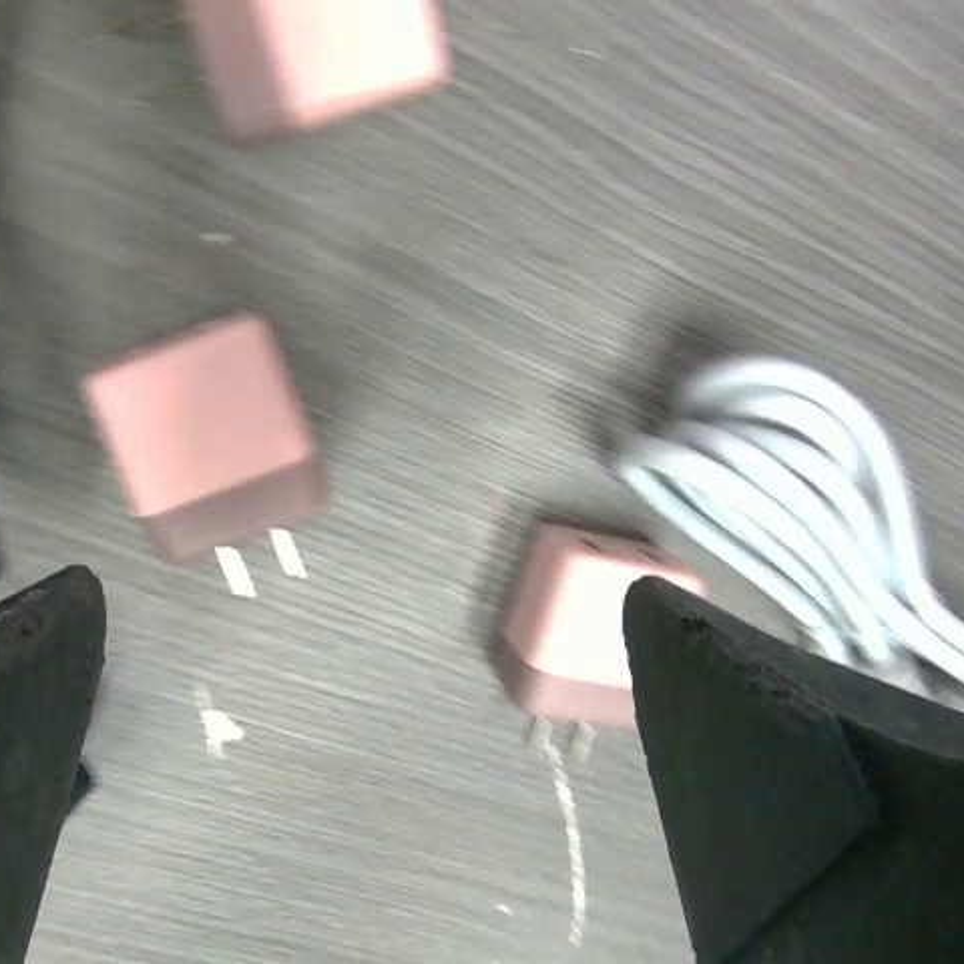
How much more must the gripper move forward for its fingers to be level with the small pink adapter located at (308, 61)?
0.086 m
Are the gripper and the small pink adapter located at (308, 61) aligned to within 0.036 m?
no
